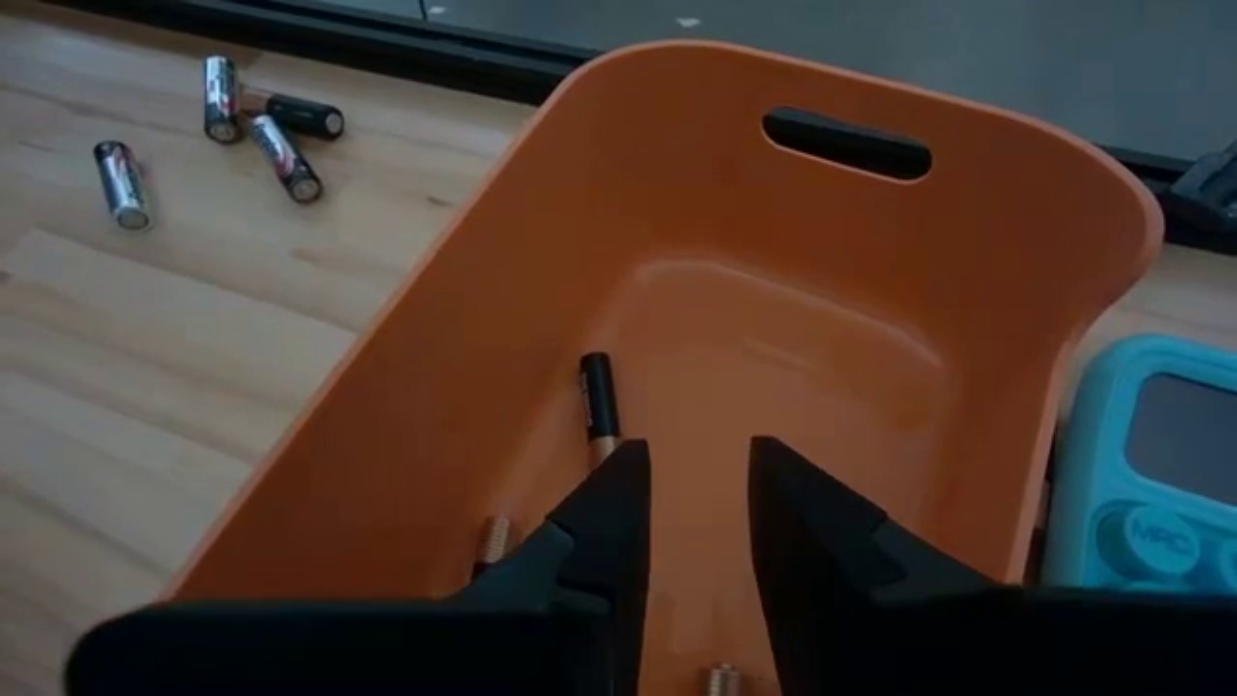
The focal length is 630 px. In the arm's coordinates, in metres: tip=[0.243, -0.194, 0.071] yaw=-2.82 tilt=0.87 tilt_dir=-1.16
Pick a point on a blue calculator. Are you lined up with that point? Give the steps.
Blue calculator: at (1145, 484)
Where the gripper would land, going straight down: (689, 552)
Offset right in the image ≈ 0.119 m
Offset up in the image ≈ 0.011 m
Image right, in the arm's axes = (cos(yaw), sin(yaw)) = (cos(-2.82), sin(-2.82)) = (-0.949, -0.316)
Image up, in the arm's axes = (-sin(yaw), cos(yaw)) = (0.316, -0.949)
Move = offset right * image right + offset up * image up = 0.119 * (-0.949, -0.316) + 0.011 * (0.316, -0.949) = (-0.109, -0.048) m
New position = tip + move = (0.243, -0.194) + (-0.109, -0.048) = (0.134, -0.242) m
Length of the move = sqrt((-0.109)^2 + (-0.048)^2) = 0.119 m
Lined up (within 0.02 m)? 0.119 >= 0.02, so no
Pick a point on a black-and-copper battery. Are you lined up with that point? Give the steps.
Black-and-copper battery: at (294, 173)
Where the gripper would land, going straight down: (689, 552)
Offset right in the image ≈ -0.156 m
Offset up in the image ≈ 0.153 m
Image right, in the arm's axes = (cos(yaw), sin(yaw)) = (cos(-2.82), sin(-2.82)) = (-0.949, -0.316)
Image up, in the arm's axes = (-sin(yaw), cos(yaw)) = (0.316, -0.949)
Move = offset right * image right + offset up * image up = -0.156 * (-0.949, -0.316) + 0.153 * (0.316, -0.949) = (0.196, -0.096) m
New position = tip + move = (0.243, -0.194) + (0.196, -0.096) = (0.439, -0.290) m
Length of the move = sqrt(0.196^2 + (-0.096)^2) = 0.218 m
Lined up (within 0.02 m)? 0.218 >= 0.02, so no
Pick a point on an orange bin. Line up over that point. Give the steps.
Orange bin: at (826, 306)
Where the gripper would land, going straight down: (689, 552)
Offset right in the image ≈ 0.050 m
Offset up in the image ≈ 0.079 m
Image right, in the arm's axes = (cos(yaw), sin(yaw)) = (cos(-2.82), sin(-2.82)) = (-0.949, -0.316)
Image up, in the arm's axes = (-sin(yaw), cos(yaw)) = (0.316, -0.949)
Move = offset right * image right + offset up * image up = 0.050 * (-0.949, -0.316) + 0.079 * (0.316, -0.949) = (-0.022, -0.091) m
New position = tip + move = (0.243, -0.194) + (-0.022, -0.091) = (0.221, -0.285) m
Length of the move = sqrt((-0.022)^2 + (-0.091)^2) = 0.094 m
Lined up to begin with (within 0.02 m)? 0.094 >= 0.02, so no
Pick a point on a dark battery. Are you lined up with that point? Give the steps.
Dark battery: at (221, 86)
Where the gripper would land, going straight down: (689, 552)
Offset right in the image ≈ -0.207 m
Offset up in the image ≈ 0.212 m
Image right, in the arm's axes = (cos(yaw), sin(yaw)) = (cos(-2.82), sin(-2.82)) = (-0.949, -0.316)
Image up, in the arm's axes = (-sin(yaw), cos(yaw)) = (0.316, -0.949)
Move = offset right * image right + offset up * image up = -0.207 * (-0.949, -0.316) + 0.212 * (0.316, -0.949) = (0.263, -0.136) m
New position = tip + move = (0.243, -0.194) + (0.263, -0.136) = (0.506, -0.330) m
Length of the move = sqrt(0.263^2 + (-0.136)^2) = 0.296 m
Lined up (within 0.02 m)? 0.296 >= 0.02, so no
